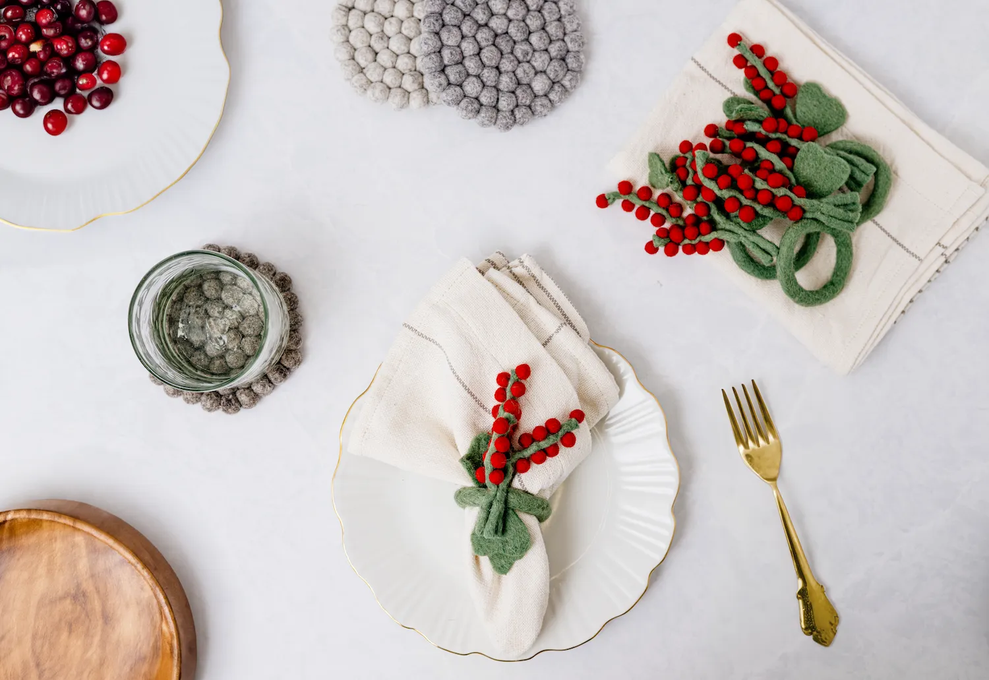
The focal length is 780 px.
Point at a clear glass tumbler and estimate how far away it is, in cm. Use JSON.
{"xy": [207, 322], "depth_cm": 48.2}
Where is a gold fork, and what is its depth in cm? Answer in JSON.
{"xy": [769, 471], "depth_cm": 49.9}
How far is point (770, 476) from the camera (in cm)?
49.9
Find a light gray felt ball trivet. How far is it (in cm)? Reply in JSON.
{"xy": [275, 370], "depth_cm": 50.8}
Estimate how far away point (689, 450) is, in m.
0.508
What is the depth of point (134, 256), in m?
0.527
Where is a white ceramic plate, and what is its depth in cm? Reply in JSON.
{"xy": [577, 533], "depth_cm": 48.5}
